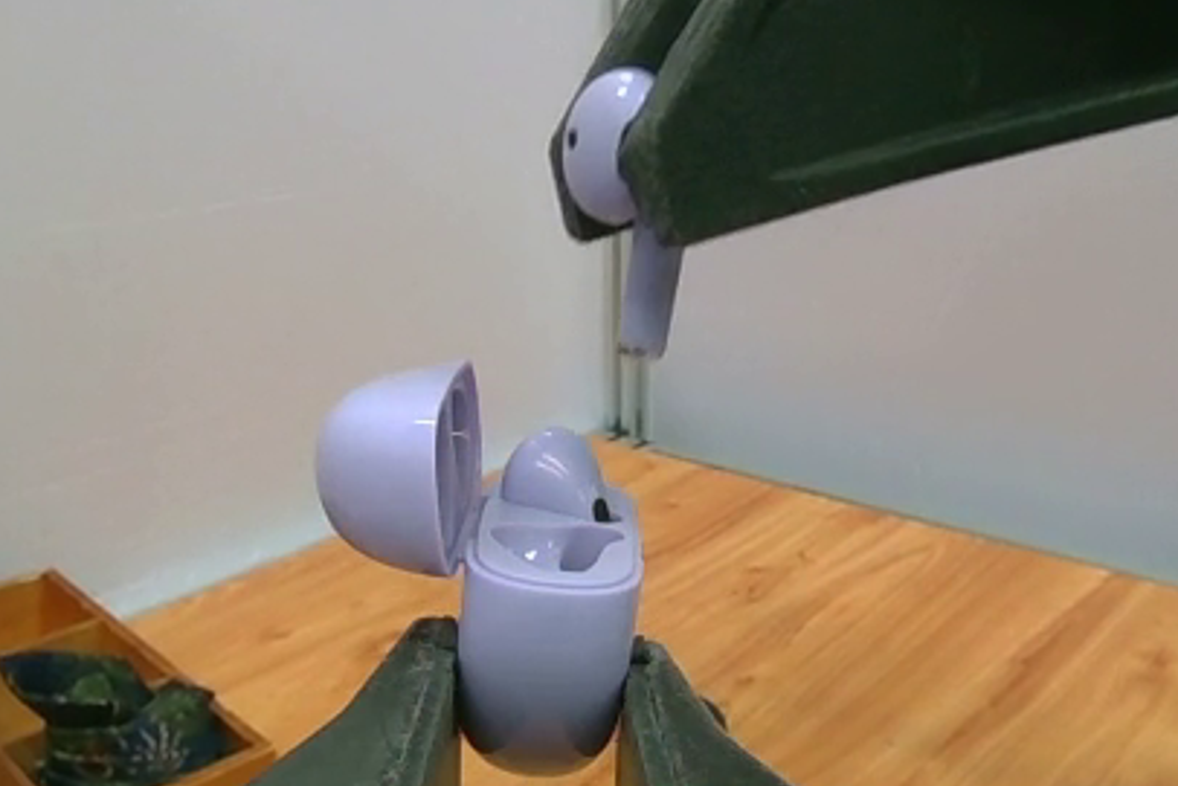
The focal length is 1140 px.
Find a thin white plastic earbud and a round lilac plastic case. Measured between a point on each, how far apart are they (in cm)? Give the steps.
Thin white plastic earbud: pixel (616, 97), depth ≈ 12.2 cm
Round lilac plastic case: pixel (544, 546), depth ≈ 12.6 cm
Offset in the image plane ≈ 4.9 cm
Depth offset = 12.6 - 12.2 = 0.4 cm
Straight-line distance = √(offset in the image plane² + depth offset²) = √(4.9² + 0.4²) = 4.9 cm
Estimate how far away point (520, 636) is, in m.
0.121
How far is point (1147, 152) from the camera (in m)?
0.725
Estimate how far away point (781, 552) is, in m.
0.776
